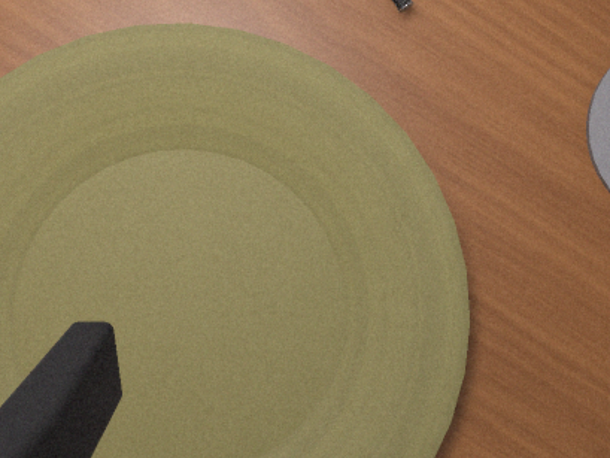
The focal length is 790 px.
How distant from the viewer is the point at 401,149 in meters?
0.329

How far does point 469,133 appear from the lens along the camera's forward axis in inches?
13.66

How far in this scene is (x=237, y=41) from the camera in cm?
33.1

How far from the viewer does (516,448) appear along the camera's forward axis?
34.2 centimetres

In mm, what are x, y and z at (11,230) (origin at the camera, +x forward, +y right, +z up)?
(341, -122, 0)

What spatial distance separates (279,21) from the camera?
0.349m

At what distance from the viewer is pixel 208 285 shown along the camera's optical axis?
1.122 feet

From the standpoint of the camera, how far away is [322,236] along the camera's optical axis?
13.47 inches

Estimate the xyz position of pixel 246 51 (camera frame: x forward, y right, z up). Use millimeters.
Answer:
(332, -24, 75)

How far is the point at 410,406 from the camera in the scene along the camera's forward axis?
0.329 m
